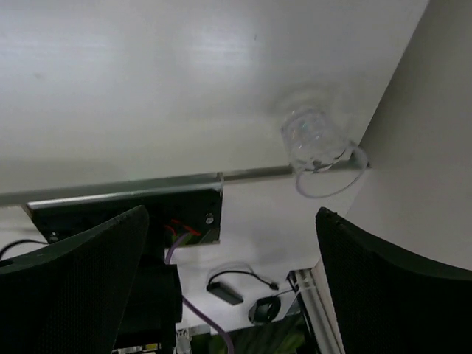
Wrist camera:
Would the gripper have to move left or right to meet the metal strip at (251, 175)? Hmm, right.
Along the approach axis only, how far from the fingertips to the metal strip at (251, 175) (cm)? The metal strip at (251, 175): 13.3 centimeters.
